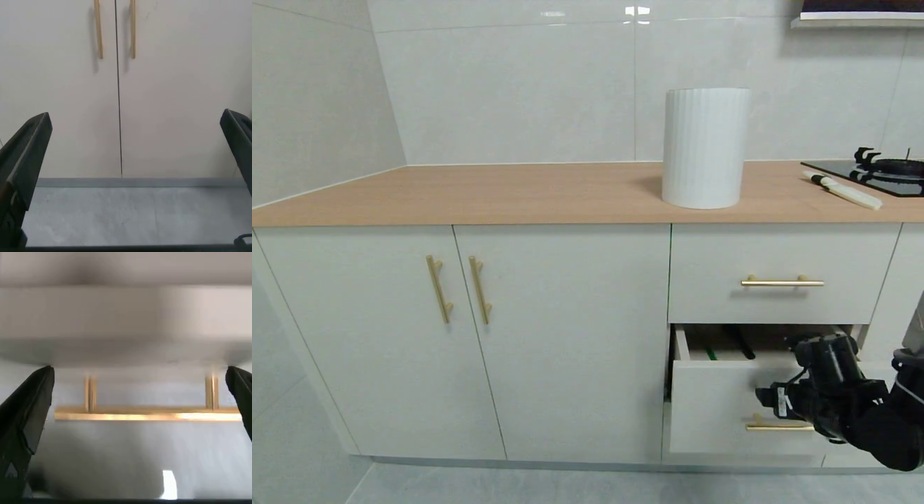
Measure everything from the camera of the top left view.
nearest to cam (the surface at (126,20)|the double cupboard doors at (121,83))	The surface at (126,20)
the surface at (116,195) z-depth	35.2 inches
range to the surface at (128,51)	22.3 inches
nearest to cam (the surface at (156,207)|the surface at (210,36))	The surface at (210,36)
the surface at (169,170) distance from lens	32.3 inches
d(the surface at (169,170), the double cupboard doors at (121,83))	15.0 inches
